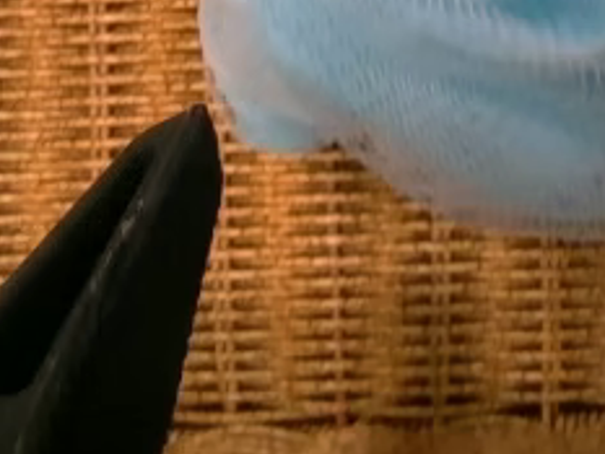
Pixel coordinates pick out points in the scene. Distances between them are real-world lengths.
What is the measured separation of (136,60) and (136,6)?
0.014 metres

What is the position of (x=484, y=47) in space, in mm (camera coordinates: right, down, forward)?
(24, -24, 109)

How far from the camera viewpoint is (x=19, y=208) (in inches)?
8.92

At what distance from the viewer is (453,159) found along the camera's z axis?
0.123 m

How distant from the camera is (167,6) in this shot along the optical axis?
213 mm

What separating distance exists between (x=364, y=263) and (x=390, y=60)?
100mm

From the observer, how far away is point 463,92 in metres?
0.116

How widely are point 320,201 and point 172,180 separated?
10.9 cm

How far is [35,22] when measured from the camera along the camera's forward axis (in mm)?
220

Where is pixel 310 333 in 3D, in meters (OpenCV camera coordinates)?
(0.003, 0.026, 0.216)

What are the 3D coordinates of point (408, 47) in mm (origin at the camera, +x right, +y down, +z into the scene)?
(15, -25, 114)

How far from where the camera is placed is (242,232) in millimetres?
217

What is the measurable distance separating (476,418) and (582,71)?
0.401 ft

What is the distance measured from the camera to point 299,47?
0.399 ft

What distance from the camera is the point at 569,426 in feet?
0.657

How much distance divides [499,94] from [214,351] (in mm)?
127

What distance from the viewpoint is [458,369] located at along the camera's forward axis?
8.26 inches

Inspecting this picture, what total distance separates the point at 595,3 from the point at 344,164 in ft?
0.365
